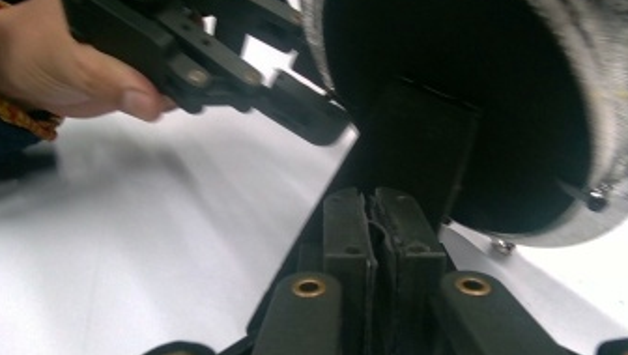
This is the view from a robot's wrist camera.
Depth estimate for the point at x=42, y=251, please. (in millimetres)
232

depth check: the point at x=118, y=251 vs the point at x=524, y=189, which is farther
point at x=118, y=251

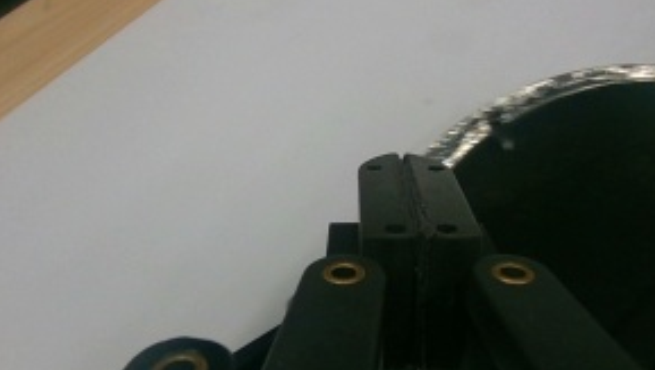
Depth estimate for the point at x=23, y=189, please. (in millimetres)
210

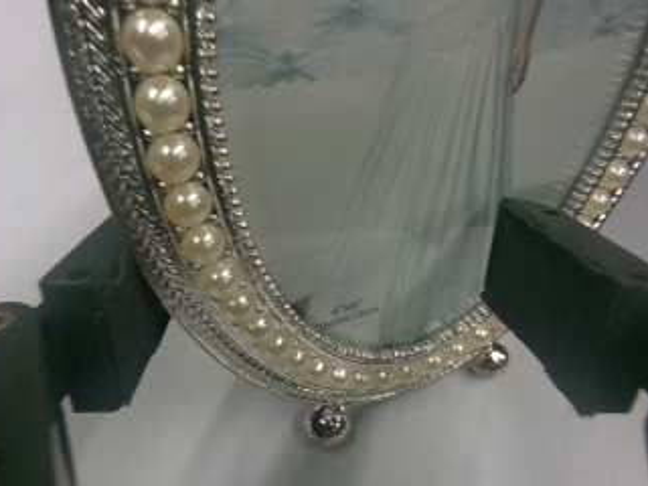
Depth estimate for the point at x=221, y=227, please. (in millimetres)
72

